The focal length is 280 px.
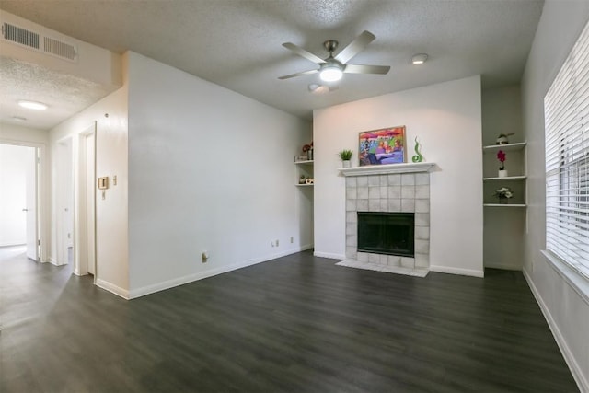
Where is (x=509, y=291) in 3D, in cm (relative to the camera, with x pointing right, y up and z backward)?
(250, -110, -325)

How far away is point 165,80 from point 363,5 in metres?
2.48

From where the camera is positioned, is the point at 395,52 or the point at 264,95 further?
the point at 264,95

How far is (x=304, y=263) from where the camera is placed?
4.70 meters

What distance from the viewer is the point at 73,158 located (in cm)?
438

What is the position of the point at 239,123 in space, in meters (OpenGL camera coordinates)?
(-0.89, 1.19, -4.56)

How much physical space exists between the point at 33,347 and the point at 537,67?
5197 mm

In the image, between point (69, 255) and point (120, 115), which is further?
point (69, 255)

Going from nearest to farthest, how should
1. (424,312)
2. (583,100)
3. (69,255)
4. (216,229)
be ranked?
(583,100)
(424,312)
(216,229)
(69,255)

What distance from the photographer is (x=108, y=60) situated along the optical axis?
10.3 feet

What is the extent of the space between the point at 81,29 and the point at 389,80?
3.71 metres

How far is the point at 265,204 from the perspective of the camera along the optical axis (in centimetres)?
504

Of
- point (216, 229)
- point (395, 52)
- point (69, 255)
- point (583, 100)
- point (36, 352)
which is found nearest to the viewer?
point (583, 100)

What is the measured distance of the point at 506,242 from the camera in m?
4.34

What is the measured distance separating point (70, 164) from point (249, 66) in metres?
3.89

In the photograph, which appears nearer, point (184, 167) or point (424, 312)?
point (424, 312)

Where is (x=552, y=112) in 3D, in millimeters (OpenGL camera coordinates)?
(2164, 702, -2344)

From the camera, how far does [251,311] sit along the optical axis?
276cm

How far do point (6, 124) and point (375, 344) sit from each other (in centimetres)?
632

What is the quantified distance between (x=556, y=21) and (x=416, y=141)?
7.55ft

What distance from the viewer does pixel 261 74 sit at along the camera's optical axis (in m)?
3.81

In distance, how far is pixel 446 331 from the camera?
229cm

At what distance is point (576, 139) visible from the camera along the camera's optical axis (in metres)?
1.81
